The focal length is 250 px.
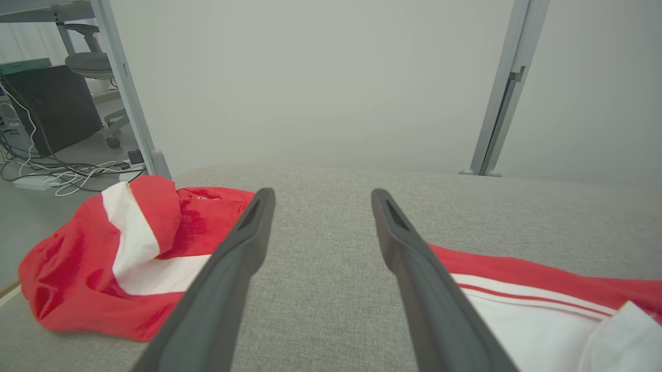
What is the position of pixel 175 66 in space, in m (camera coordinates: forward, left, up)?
(0.681, 0.428, 0.309)

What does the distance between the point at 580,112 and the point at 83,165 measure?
1.953 metres

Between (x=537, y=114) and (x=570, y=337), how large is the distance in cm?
59.6

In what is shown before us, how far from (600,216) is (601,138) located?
468 millimetres

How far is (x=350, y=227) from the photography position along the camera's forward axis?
0.281 meters

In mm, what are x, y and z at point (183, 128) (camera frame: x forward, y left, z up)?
(776, 455, 158)

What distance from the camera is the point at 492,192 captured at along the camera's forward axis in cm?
34.8

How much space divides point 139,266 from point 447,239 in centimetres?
28.5

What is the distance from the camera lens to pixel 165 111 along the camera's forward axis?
758 mm

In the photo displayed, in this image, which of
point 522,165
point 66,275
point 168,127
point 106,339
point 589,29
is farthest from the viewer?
point 168,127

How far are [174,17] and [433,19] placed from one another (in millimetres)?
624

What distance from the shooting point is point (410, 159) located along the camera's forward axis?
0.698m

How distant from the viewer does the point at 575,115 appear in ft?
1.891

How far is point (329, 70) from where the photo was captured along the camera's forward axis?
621 millimetres

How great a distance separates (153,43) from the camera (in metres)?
0.657

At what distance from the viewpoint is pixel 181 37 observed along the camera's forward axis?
0.639m

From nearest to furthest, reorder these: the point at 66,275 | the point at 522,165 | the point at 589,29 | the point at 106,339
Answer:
the point at 106,339 → the point at 66,275 → the point at 589,29 → the point at 522,165

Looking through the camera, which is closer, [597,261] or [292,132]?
[597,261]

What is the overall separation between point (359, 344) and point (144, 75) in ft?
2.877

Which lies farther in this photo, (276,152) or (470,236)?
(276,152)

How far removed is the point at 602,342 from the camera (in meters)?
0.165

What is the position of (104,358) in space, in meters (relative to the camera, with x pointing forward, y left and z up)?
(0.168, 0.161, -0.127)

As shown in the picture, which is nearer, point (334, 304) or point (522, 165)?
point (334, 304)
